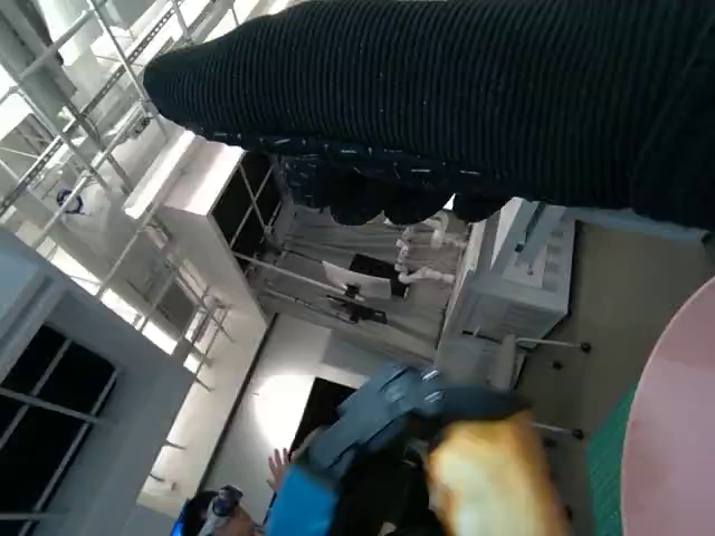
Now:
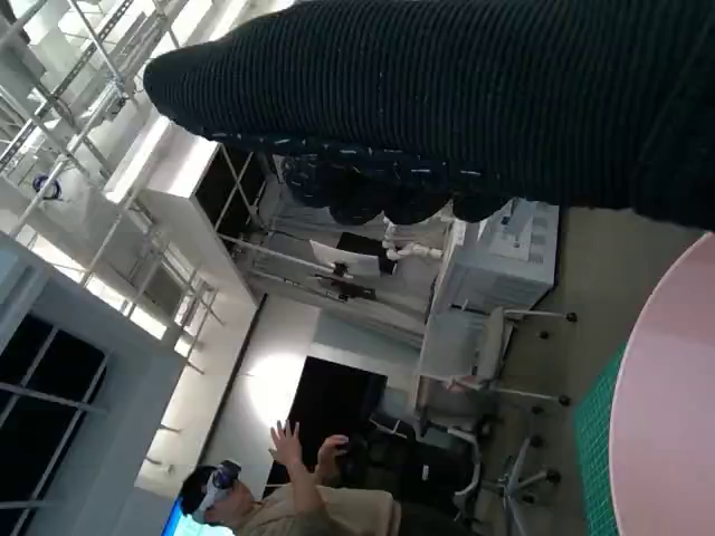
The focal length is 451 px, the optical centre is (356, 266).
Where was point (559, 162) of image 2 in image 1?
on the gripper
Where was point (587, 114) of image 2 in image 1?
on the gripper
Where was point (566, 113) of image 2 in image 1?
on the gripper
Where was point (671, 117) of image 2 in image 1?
on the gripper
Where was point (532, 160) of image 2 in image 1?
on the gripper
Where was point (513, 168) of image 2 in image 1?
on the gripper
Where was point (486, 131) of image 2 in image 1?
on the gripper
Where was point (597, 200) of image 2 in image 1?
on the gripper
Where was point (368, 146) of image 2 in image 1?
on the gripper
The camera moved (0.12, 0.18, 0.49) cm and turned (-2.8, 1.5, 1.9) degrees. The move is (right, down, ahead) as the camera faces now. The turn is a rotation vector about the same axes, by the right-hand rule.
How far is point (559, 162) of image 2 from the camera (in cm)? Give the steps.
In image 1: it moves with the camera, so can't triangulate
Depth: about 6.8 cm
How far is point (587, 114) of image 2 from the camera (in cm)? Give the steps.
In image 1: it moves with the camera, so can't triangulate
Depth: about 6.4 cm
